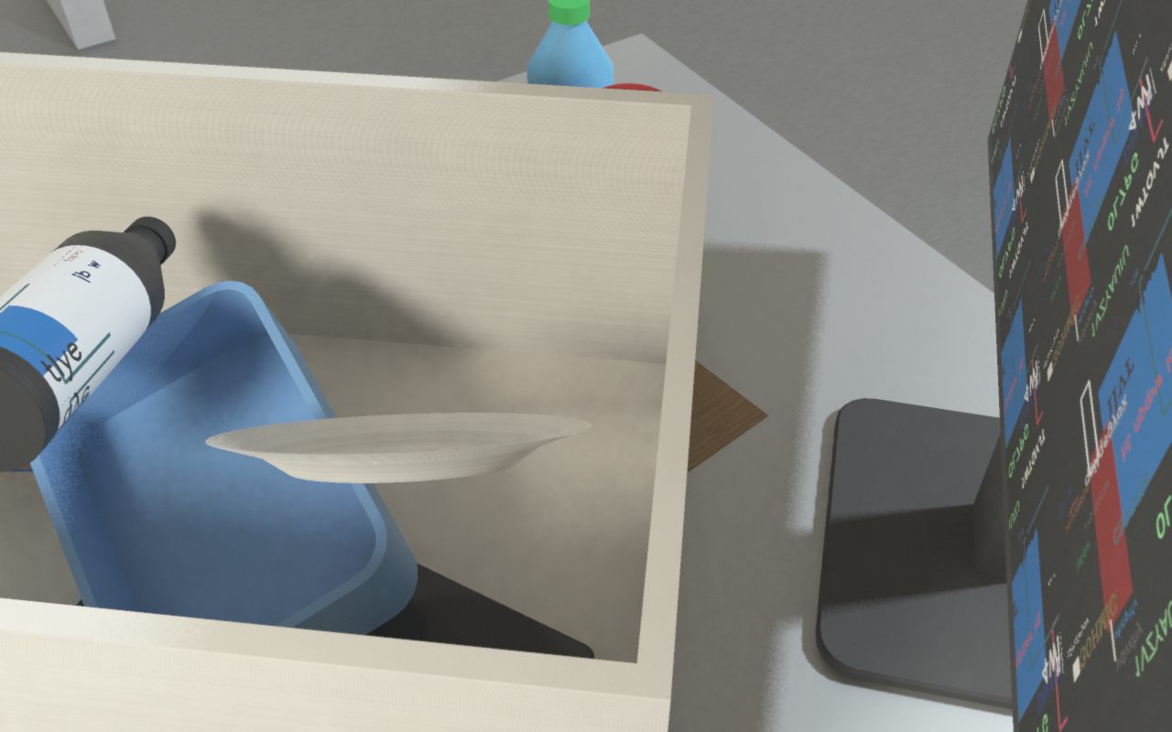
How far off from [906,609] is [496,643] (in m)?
0.242

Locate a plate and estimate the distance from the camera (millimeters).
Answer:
[399, 439], 626 millimeters

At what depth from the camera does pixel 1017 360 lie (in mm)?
618

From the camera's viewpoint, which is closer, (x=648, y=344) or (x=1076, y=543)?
(x=1076, y=543)

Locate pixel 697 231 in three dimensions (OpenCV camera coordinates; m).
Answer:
(0.058, -0.070, 0.593)

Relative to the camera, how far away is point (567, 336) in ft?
2.703

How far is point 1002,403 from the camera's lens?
64.4cm

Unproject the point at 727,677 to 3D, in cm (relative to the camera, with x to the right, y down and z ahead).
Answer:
(8.1, 17.9, 65.6)

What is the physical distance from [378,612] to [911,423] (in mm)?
381

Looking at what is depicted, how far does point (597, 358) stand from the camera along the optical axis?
836 mm

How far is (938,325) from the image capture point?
86.4 centimetres

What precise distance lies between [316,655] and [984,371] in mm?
574

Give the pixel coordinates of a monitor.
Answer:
(1057, 418)

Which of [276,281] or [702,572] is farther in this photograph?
[276,281]

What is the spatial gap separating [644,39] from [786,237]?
1.112 ft

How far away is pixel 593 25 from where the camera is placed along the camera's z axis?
8.588 ft

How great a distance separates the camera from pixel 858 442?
0.768m

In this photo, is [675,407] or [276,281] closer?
[675,407]

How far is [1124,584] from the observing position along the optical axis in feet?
1.290
